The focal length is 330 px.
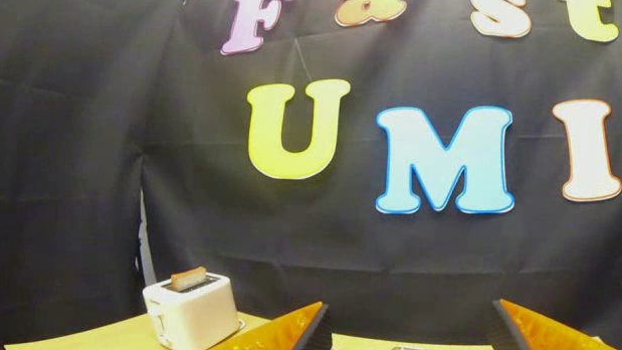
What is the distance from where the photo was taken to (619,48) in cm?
53.6

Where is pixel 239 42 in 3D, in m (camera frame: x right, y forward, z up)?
(-0.287, 1.085, 0.529)

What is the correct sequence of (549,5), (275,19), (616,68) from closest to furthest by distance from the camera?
(616,68) < (549,5) < (275,19)

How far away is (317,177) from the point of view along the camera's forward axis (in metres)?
0.876

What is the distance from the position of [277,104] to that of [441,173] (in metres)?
0.520

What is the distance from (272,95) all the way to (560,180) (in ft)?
2.731

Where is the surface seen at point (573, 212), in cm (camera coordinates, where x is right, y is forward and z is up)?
(59.4, 57.9, -10.4)

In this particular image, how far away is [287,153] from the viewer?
914 millimetres

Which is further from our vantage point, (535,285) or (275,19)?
(275,19)

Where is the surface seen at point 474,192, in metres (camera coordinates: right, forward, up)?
(0.376, 0.695, -0.048)

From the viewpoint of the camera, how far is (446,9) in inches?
30.71

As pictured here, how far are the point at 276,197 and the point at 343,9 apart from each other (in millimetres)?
693

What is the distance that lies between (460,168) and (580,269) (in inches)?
16.50

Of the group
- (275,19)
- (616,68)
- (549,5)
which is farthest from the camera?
(275,19)

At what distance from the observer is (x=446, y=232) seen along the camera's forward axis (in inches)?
28.19

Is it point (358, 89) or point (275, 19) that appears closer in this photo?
point (358, 89)

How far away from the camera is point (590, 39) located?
1.920ft

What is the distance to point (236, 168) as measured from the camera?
3.268 ft

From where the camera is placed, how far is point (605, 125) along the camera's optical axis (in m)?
0.554

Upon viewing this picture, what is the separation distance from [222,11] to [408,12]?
2.538ft

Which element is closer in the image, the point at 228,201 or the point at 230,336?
the point at 230,336

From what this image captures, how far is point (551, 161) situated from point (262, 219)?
78.6cm

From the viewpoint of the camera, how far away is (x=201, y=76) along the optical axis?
1.135m
